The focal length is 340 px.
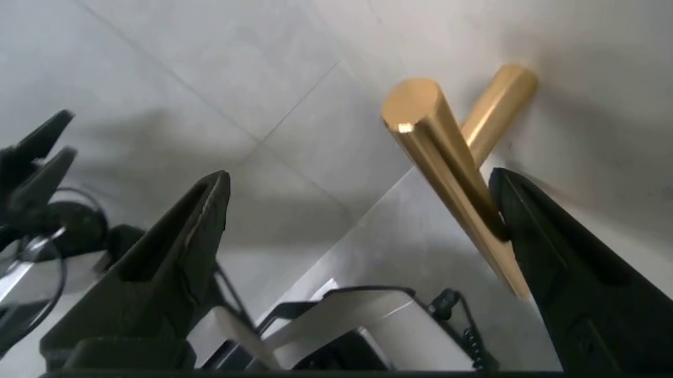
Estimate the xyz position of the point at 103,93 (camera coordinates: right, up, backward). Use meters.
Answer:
(-0.321, 0.131, -0.467)

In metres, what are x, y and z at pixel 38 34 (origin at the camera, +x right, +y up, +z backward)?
(-0.352, 0.183, -0.400)

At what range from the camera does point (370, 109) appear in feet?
2.202

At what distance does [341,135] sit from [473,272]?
405 mm

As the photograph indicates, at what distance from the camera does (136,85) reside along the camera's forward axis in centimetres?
47.7

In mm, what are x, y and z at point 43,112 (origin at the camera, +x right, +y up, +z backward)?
(-392, 102, -453)

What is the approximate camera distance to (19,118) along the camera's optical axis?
44.6 cm

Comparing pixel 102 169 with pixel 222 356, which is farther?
pixel 102 169

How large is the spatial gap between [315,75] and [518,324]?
0.590m

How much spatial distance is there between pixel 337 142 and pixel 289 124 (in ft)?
0.371

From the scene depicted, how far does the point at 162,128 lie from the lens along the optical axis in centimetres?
53.0

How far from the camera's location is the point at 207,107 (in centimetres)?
53.8

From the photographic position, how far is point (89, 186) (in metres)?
0.545

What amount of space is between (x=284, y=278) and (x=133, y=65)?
0.622 metres

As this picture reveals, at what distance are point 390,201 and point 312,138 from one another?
0.323 metres

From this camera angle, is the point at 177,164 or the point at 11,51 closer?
the point at 11,51

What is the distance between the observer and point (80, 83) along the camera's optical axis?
44.8cm

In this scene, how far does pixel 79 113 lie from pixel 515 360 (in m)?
0.813

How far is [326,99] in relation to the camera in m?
0.616

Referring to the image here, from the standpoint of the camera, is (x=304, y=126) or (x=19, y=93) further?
(x=304, y=126)

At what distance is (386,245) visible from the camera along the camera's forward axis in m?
0.875
